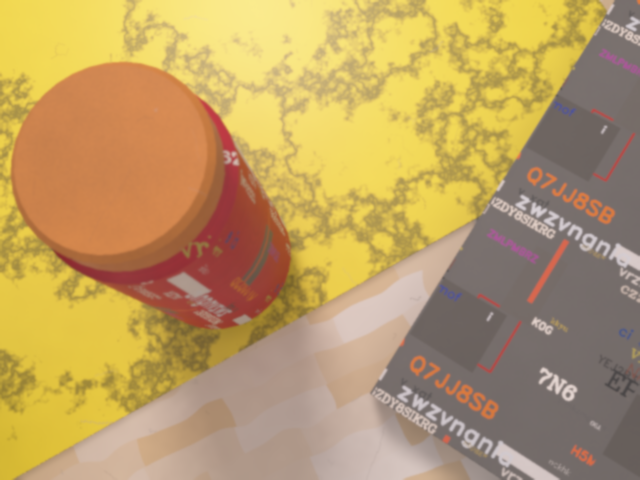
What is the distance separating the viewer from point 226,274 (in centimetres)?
26.7

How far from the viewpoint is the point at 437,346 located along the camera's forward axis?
319mm

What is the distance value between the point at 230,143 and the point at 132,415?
0.155 metres

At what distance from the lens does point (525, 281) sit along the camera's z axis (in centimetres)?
32.1

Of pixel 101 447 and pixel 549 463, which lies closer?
pixel 549 463

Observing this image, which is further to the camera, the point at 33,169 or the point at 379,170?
the point at 379,170

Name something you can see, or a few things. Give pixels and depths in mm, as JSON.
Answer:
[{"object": "jar", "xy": [149, 195], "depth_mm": 220}]

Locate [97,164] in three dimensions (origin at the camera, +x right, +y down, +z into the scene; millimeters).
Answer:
(-59, -20, 223)

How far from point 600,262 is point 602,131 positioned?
53mm

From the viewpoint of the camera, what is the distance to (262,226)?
0.921 feet

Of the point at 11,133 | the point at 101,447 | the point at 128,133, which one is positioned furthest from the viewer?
the point at 11,133

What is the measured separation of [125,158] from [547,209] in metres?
0.174

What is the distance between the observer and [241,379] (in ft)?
1.134

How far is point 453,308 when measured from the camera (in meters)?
0.321

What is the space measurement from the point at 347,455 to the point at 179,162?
163 mm

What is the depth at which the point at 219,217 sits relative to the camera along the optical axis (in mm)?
235

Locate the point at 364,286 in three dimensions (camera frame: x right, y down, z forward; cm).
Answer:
(1.9, 1.9, 34.9)

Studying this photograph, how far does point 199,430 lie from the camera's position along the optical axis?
0.343 m
